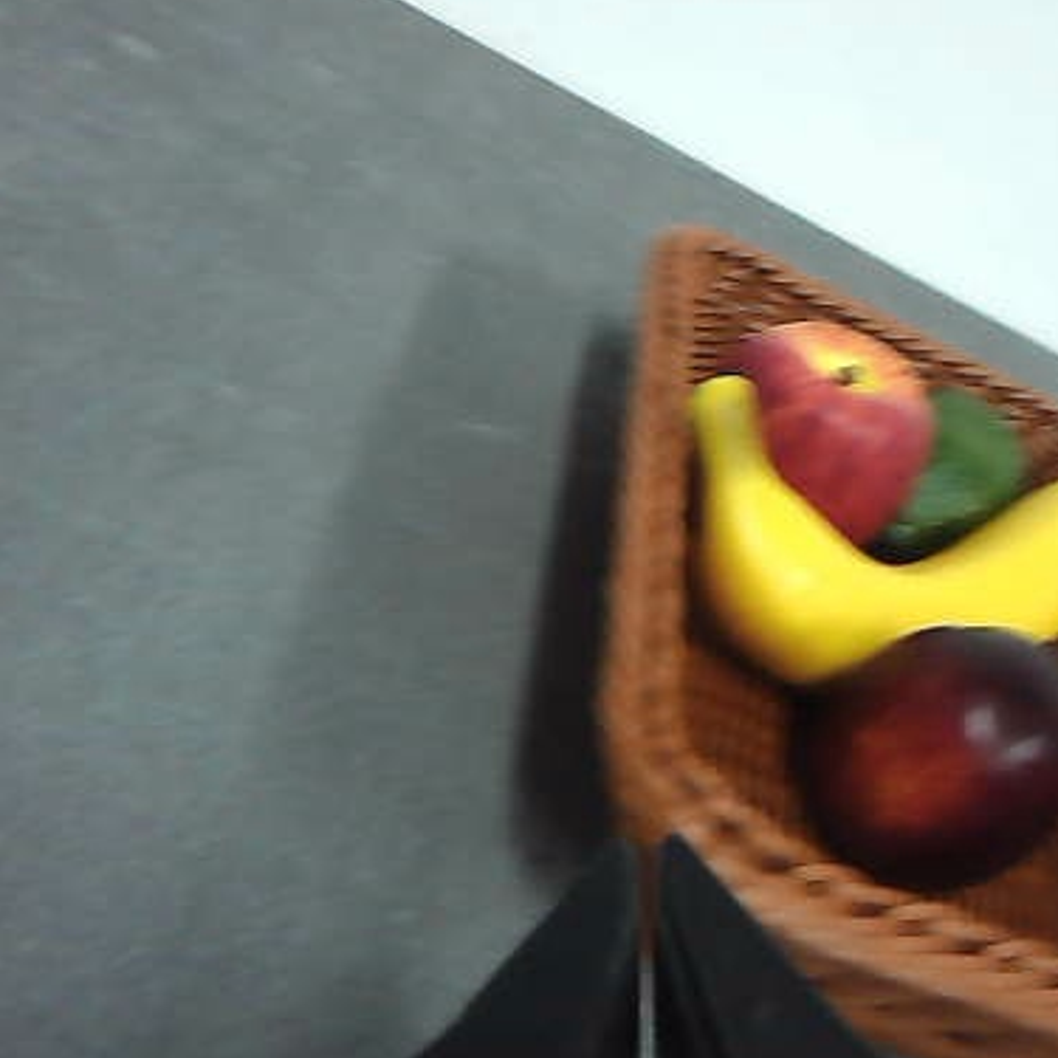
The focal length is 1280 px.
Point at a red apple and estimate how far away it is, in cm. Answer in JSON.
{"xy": [844, 424], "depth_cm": 35.8}
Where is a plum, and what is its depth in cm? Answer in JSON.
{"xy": [943, 746], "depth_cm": 29.8}
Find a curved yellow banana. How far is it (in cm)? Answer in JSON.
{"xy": [895, 582], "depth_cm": 34.9}
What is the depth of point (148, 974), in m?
0.224
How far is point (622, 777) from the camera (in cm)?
23.5
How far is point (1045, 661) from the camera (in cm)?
31.0
